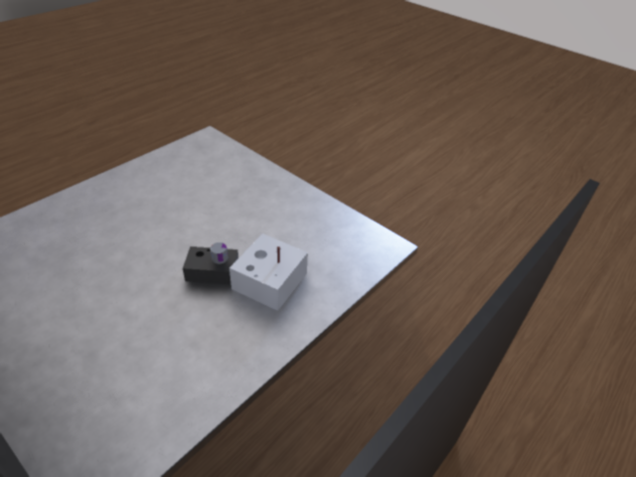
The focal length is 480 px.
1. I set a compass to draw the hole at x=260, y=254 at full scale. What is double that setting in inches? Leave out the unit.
1.2
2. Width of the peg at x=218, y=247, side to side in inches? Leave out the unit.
1.6
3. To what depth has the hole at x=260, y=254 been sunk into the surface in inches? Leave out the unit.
0.9
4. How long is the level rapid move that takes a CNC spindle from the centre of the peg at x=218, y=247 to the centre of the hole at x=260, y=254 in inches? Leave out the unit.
4.2
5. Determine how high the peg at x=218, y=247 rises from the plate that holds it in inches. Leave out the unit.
1.4
